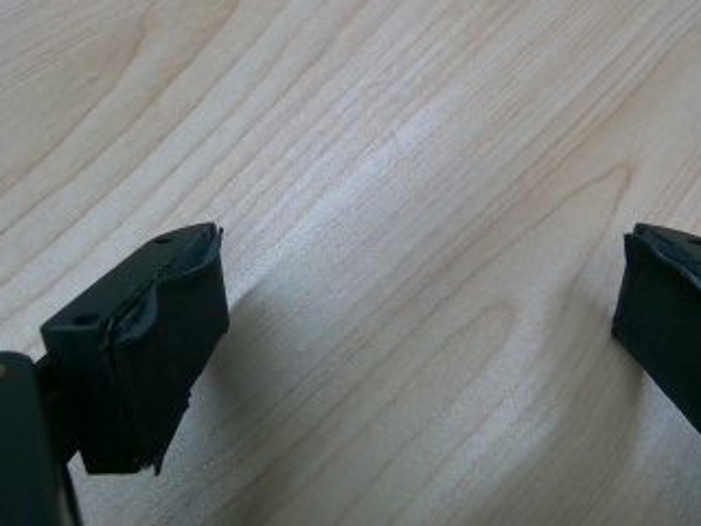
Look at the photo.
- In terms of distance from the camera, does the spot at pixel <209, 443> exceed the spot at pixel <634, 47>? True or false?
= false
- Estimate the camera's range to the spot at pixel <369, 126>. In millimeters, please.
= 121
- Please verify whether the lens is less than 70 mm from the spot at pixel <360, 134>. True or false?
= false
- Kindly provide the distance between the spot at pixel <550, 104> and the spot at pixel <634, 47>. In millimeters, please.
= 34
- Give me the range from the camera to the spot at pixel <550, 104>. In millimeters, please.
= 120
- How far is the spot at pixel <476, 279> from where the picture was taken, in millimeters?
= 102
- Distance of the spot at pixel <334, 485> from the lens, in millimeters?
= 88
